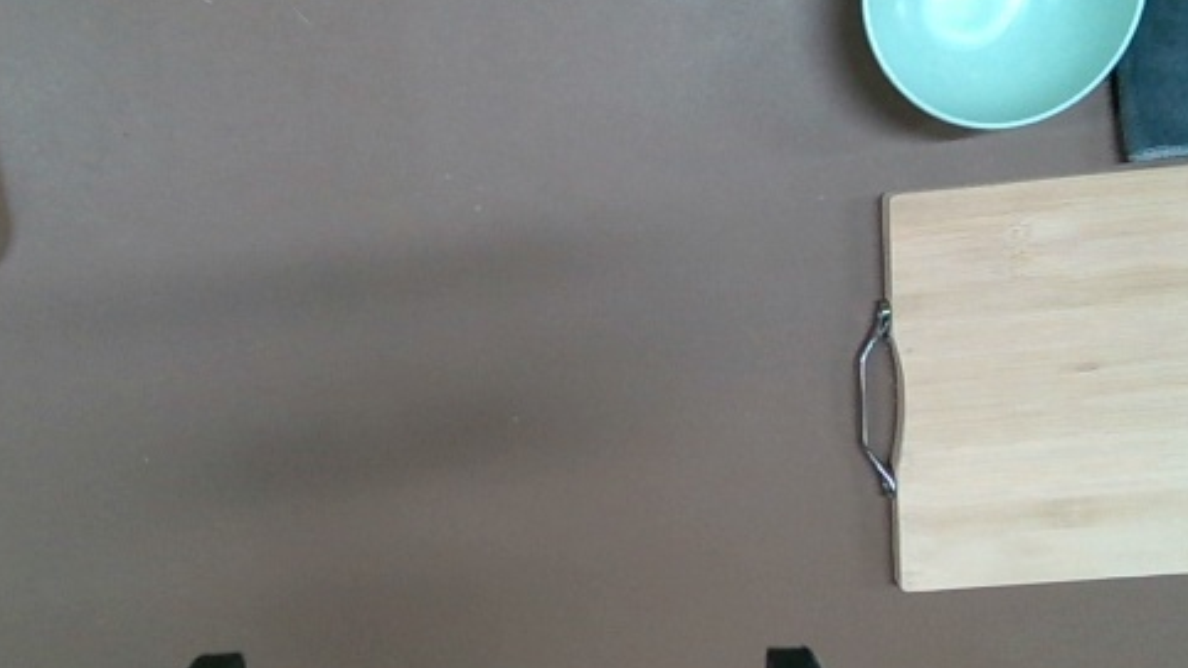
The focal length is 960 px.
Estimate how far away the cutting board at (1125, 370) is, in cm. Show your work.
Real size ≈ 23.4 cm
Endpoints: (1113, 174), (1139, 575)
Size in the image = √((1139 - 1113)² + (575 - 174)²) = 402 px
Depth = focal length · real size / size in the image = 960 · 23.4 / 402 = 55.9 cm
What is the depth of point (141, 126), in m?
0.544
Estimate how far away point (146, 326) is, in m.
0.570
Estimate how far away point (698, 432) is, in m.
0.562
